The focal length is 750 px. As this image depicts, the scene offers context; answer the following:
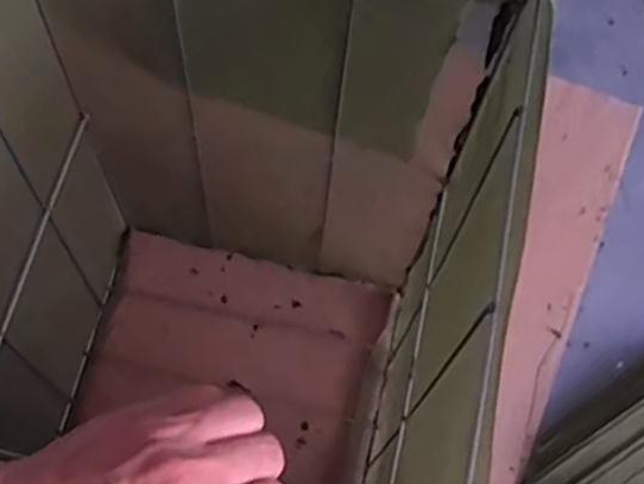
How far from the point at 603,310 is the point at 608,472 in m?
0.232

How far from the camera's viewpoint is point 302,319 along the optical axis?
102.5cm

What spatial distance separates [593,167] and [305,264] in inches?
17.63

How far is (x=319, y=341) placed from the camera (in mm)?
1011

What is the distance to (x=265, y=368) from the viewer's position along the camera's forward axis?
99.0 cm

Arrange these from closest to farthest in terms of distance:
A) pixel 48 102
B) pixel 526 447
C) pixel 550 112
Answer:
pixel 48 102, pixel 526 447, pixel 550 112

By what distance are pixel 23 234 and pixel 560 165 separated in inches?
30.53

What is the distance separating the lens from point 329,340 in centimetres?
101.2

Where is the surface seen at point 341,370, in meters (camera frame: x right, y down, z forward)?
(0.024, 0.173, 0.991)

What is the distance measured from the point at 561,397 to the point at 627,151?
1.298ft

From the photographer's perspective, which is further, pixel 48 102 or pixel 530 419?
pixel 530 419

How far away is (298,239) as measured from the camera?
3.454 feet

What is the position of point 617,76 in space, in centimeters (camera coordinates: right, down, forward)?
(43.7, -24.0, 122.0)

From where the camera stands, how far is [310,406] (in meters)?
0.966

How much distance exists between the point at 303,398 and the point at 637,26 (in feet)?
2.610

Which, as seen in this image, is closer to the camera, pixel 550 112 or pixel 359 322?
pixel 359 322

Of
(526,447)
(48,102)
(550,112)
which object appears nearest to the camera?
(48,102)

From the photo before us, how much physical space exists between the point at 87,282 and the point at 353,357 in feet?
1.206

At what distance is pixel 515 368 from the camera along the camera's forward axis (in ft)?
3.312

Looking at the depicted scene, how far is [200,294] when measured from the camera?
3.373 ft

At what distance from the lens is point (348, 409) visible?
3.175ft

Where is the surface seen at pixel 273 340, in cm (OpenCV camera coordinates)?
(-6.7, 13.6, 101.0)

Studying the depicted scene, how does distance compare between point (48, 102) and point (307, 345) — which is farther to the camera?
point (307, 345)
